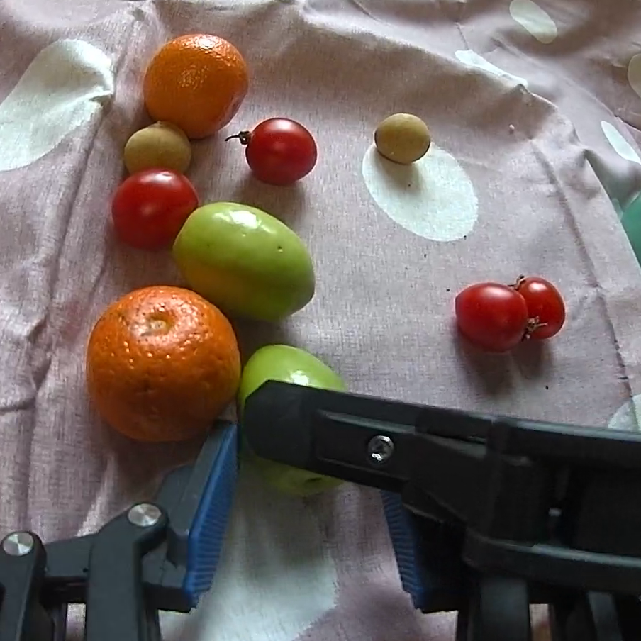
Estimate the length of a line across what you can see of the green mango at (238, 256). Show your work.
Real span ~ 4.5 cm
Endpoints: (187, 220), (306, 304)
Span in pixels = sqrt((306 - 187)**2 + (304 - 220)**2) = 146 px
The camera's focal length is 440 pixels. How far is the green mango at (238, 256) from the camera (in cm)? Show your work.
Depth = focal length * real span / span in pixels = 440 * 4.5 / 146 = 13.6 cm
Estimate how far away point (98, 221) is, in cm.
13.1
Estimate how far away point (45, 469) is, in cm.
8.9
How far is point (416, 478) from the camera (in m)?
0.067
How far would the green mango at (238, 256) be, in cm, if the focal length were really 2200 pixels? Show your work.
Depth = focal length * real span / span in pixels = 2200 * 4.5 / 146 = 67.8 cm
